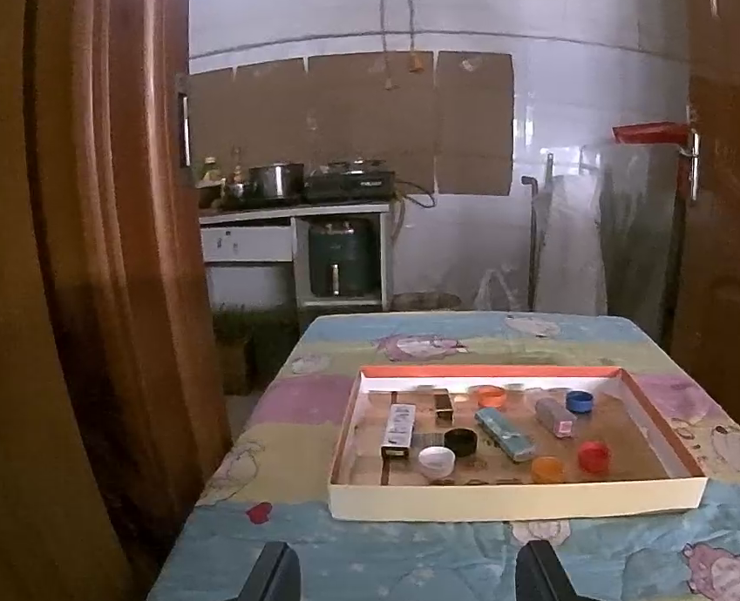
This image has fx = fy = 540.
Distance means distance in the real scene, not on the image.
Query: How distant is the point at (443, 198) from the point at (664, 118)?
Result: 114.0 centimetres
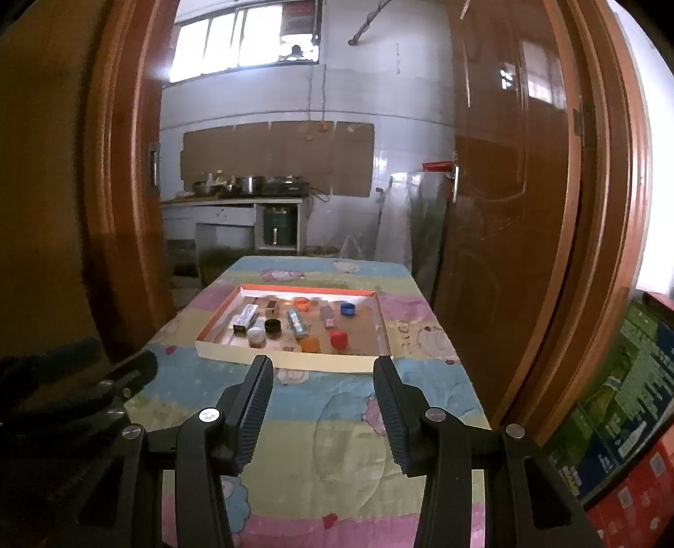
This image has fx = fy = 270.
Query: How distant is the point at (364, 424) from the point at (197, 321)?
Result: 37.0 centimetres
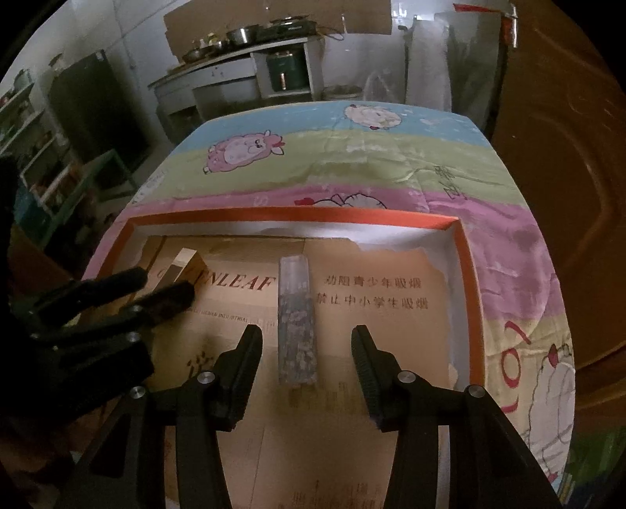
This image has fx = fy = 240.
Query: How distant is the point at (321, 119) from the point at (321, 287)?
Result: 28.1 centimetres
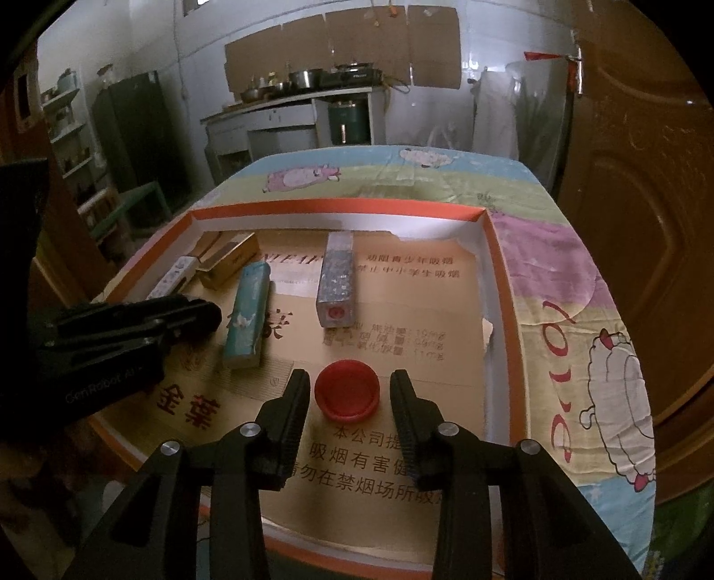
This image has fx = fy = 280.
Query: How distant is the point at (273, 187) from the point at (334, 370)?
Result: 31.8 centimetres
